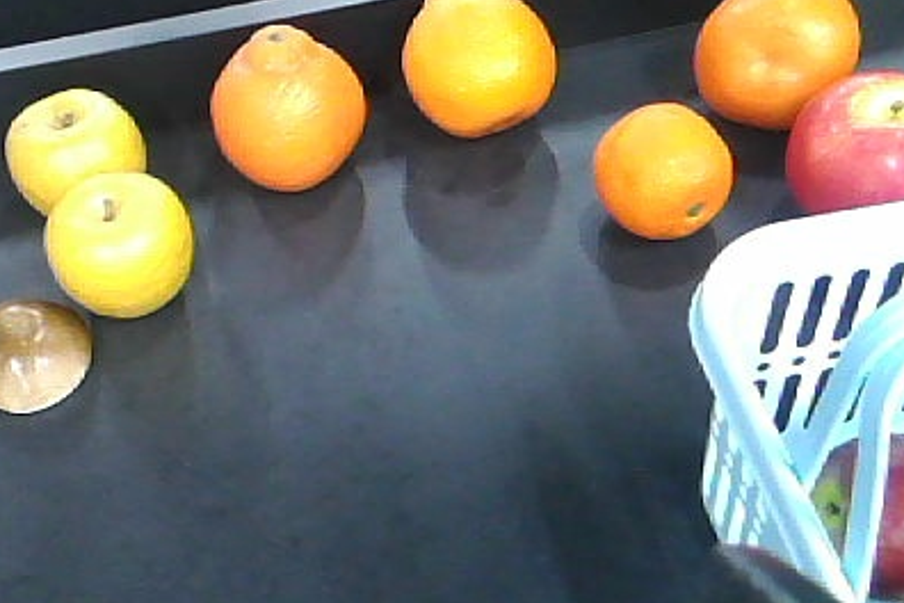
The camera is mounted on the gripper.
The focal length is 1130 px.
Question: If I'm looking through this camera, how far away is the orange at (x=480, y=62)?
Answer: around 0.671 meters

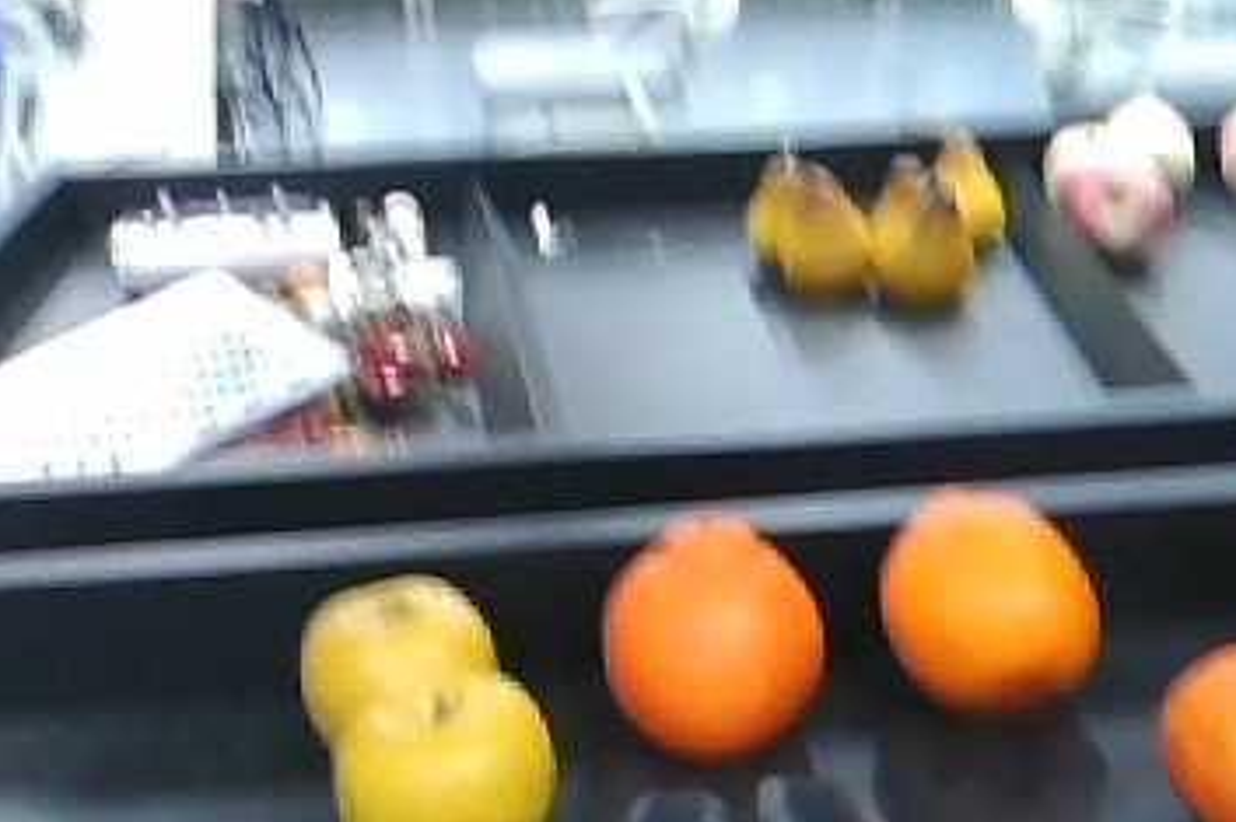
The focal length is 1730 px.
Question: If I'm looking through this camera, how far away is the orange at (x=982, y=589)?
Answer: around 0.724 meters

